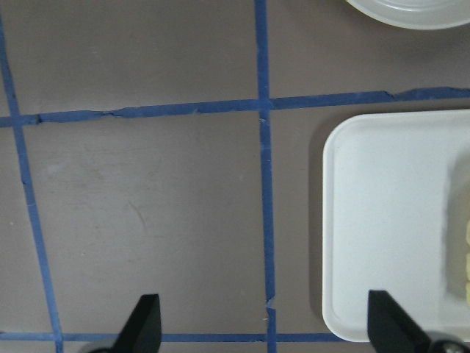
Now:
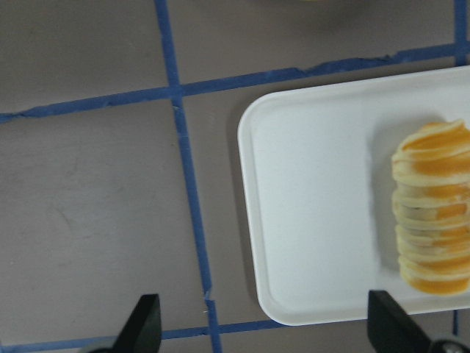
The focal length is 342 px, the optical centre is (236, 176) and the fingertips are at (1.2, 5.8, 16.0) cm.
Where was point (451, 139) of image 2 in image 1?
out of view
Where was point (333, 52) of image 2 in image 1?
[425, 80]
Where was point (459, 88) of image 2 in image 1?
out of view
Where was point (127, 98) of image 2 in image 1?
[216, 107]
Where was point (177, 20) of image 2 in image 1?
[274, 36]
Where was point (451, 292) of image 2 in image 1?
out of view
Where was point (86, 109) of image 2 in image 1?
[175, 114]
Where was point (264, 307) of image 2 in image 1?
[326, 319]
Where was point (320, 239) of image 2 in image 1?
[389, 260]
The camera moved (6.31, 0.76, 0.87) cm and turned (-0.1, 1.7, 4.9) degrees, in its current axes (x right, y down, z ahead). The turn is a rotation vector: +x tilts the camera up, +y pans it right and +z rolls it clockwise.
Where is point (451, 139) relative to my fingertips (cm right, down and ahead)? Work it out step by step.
Same point in image 1: out of view, so can't triangulate
Estimated depth ≈ 26.0 cm
Right of the camera = (x − centre x) × depth ÷ focal length = (451 − 236) × 26.0 ÷ 342 = 16.3 cm
Down from the camera = (y − centre y) × depth ÷ focal length = (139 − 176) × 26.0 ÷ 342 = -2.8 cm
From the fingertips = (right, down, depth) − fingertips = (16.3, -2.8, 26.0) − (1.2, 5.8, 16.0) = (15.1, -8.6, 10.0) cm
Between the fingers? no
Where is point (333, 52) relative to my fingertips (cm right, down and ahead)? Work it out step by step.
Same point in image 1: (425, 80)
Lens distortion: small
Corrected for the turn = (425, 80) rotated by (0.1, -1.7, -4.9) degrees = (403, 66)
Shift in x = 403 − 333 = 70 px
Pixels from centre = 403 − 236 = 167 px
Depth = (focal length × move right − pixels from centre × move ahead) ÷ shift = (342 × 6.31 − 167 × 0.87) ÷ 70 = (2158.02 − 145.29) ÷ 70 = 2012.73 ÷ 70 = 28.8 cm
Right of the camera = (x − centre x) × depth ÷ focal length = (333 − 236) × 28.8 ÷ 342 = 8.2 cm
Down from the camera = (y − centre y) × depth ÷ focal length = (52 − 176) × 28.8 ÷ 342 = -10.4 cm
From the fingertips = (right, down, depth) − fingertips = (8.2, -10.4, 28.8) − (1.2, 5.8, 16.0) = (7.0, -16.2, 12.8) cm
Between the fingers? no
